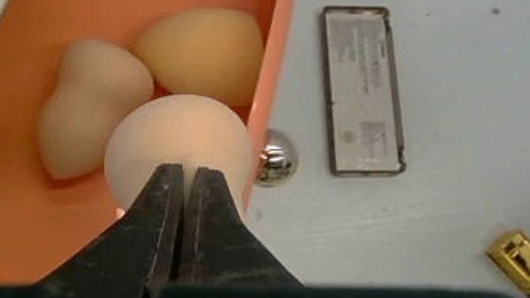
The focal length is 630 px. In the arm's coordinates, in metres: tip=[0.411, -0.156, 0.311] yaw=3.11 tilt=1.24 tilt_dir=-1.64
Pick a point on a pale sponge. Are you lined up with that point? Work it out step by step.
Pale sponge: pixel (181, 141)
Where the gripper would land if lowered vertically: (166, 285)
Offset right in the image ~ -0.002 m
Offset up in the image ~ 0.011 m
Image right, in the arm's axes = (cos(yaw), sin(yaw)) = (cos(3.11), sin(3.11)) = (-1.000, 0.032)
Image up, in the arm's axes = (-sin(yaw), cos(yaw)) = (-0.032, -1.000)
Move = offset right * image right + offset up * image up = -0.002 * (-1.000, 0.032) + 0.011 * (-0.032, -1.000) = (0.002, -0.011) m
Goal = tip + move = (0.411, -0.156) + (0.002, -0.011) = (0.413, -0.167) m
Length of the move = sqrt(0.002**2 + (-0.011)**2) = 0.011 m
Lined up (within 0.02 m)? 0.011 < 0.02, so yes
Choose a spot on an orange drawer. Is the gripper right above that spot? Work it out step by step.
Orange drawer: pixel (268, 64)
Where the gripper would land if lowered vertically: (166, 285)
Offset right in the image ~ 0.025 m
Offset up in the image ~ 0.049 m
Image right, in the arm's axes = (cos(yaw), sin(yaw)) = (cos(3.11), sin(3.11)) = (-1.000, 0.032)
Image up, in the arm's axes = (-sin(yaw), cos(yaw)) = (-0.032, -1.000)
Move = offset right * image right + offset up * image up = 0.025 * (-1.000, 0.032) + 0.049 * (-0.032, -1.000) = (-0.027, -0.048) m
Goal = tip + move = (0.411, -0.156) + (-0.027, -0.048) = (0.384, -0.204) m
Length of the move = sqrt((-0.027)**2 + (-0.048)**2) = 0.055 m
Lined up (within 0.02 m)? 0.055 >= 0.02, so no
